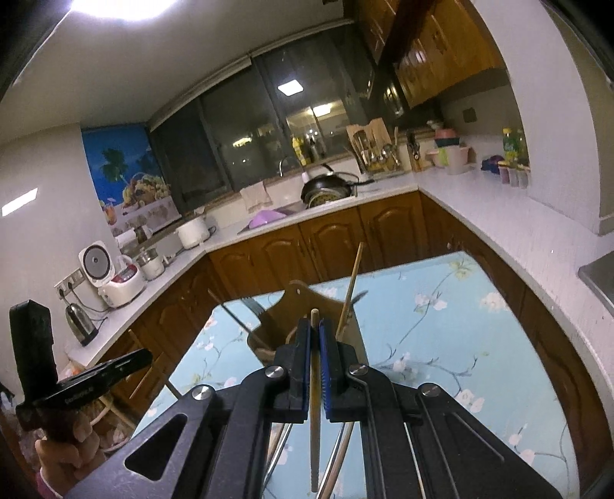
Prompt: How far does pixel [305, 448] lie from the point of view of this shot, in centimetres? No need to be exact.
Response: roughly 26cm

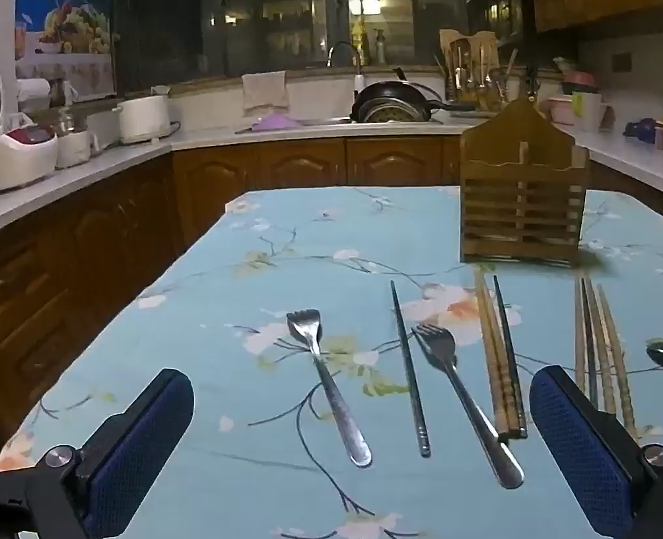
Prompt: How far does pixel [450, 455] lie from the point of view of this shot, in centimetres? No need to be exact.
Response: roughly 21cm

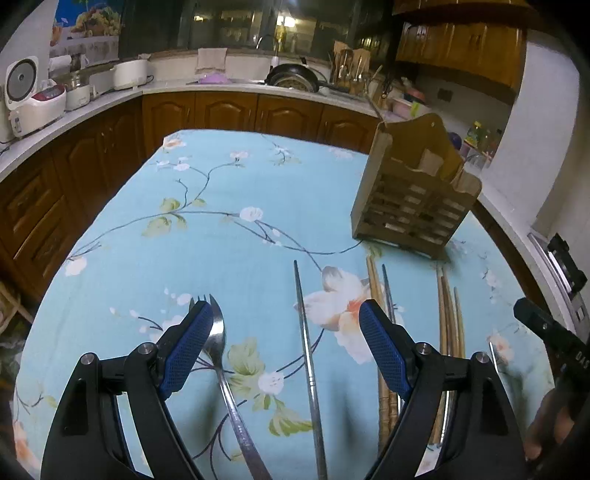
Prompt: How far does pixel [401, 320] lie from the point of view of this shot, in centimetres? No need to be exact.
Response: roughly 20cm

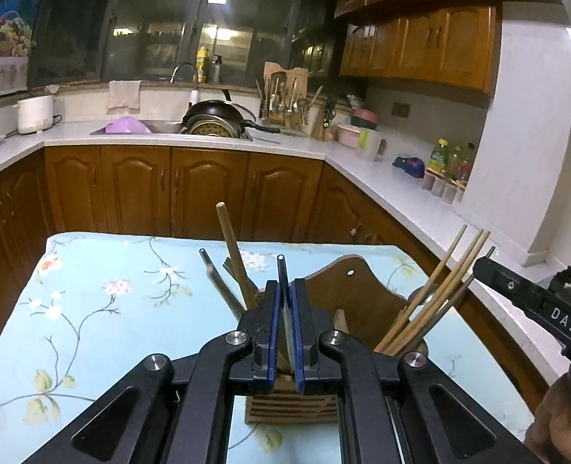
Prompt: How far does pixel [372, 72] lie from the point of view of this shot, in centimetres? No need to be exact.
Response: roughly 123cm

